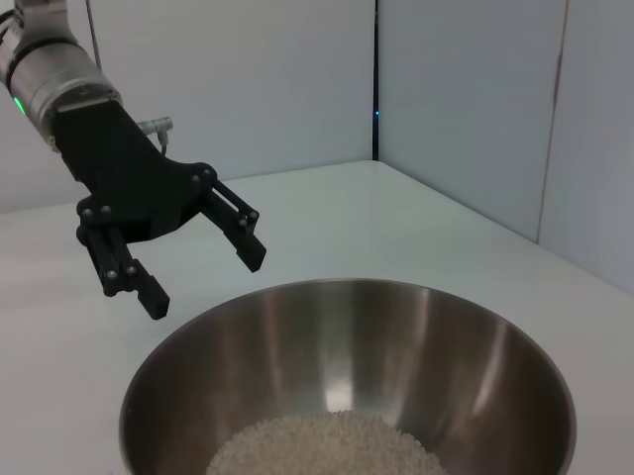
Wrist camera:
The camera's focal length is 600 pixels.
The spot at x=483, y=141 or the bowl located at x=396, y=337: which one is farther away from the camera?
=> It's the spot at x=483, y=141.
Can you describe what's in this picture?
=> A black two-fingered robot gripper hangs above a white surface, near a shiny metal bowl holding white grains that look like rice.
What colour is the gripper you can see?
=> Black
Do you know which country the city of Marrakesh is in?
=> Marrakesh is in Morocco.
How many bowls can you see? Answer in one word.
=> One
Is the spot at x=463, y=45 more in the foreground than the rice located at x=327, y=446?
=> No.
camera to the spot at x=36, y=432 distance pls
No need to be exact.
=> Somewhere near 16 inches.
